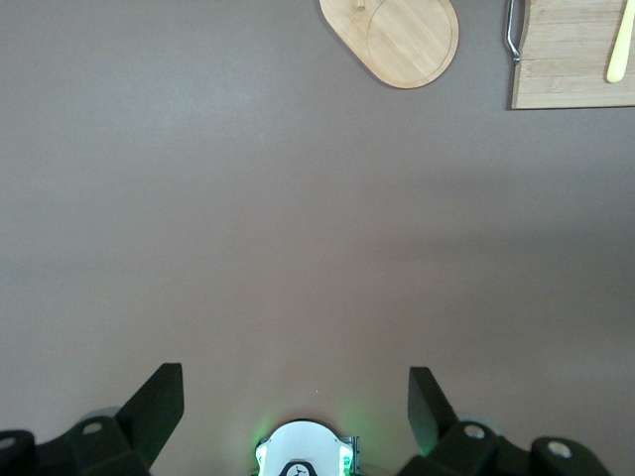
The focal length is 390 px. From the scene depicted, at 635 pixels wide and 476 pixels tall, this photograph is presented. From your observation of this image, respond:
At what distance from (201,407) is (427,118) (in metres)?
0.658

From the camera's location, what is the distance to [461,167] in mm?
599

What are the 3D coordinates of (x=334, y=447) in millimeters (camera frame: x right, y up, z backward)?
(27, -390, -725)

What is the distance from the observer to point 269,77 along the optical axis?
1.879ft

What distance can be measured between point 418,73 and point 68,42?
520 mm

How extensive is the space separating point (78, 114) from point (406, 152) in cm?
51.4

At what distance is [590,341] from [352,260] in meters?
0.449

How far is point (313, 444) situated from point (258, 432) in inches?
4.58

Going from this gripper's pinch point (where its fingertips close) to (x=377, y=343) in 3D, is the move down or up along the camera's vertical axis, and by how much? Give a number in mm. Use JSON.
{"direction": "down", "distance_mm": 119}

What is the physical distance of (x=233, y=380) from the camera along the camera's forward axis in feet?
2.359

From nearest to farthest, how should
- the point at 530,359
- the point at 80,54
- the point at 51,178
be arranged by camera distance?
the point at 80,54
the point at 51,178
the point at 530,359

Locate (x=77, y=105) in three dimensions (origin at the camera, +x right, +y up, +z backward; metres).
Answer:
(-0.377, 0.213, -0.592)

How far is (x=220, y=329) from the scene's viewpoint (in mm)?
690

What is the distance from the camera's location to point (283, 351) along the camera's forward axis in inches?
27.48

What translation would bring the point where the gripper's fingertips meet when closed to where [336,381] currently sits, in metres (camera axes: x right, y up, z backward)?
(0.040, -0.195, -0.547)

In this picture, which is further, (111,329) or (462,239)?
(111,329)

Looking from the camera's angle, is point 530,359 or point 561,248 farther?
point 530,359

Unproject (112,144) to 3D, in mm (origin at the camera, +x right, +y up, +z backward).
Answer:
(-331, 156, -607)

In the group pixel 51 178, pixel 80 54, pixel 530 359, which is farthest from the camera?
pixel 530 359

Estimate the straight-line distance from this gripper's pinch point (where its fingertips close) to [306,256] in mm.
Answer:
485

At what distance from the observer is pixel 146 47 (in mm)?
567

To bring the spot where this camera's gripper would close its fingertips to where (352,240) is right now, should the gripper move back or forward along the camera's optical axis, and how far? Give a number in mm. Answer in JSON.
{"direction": "forward", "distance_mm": 473}

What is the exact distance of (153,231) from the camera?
25.35 inches

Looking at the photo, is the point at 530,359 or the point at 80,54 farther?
the point at 530,359

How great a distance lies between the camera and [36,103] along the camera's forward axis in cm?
59.3

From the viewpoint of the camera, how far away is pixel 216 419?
74.5cm

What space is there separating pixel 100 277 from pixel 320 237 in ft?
1.292
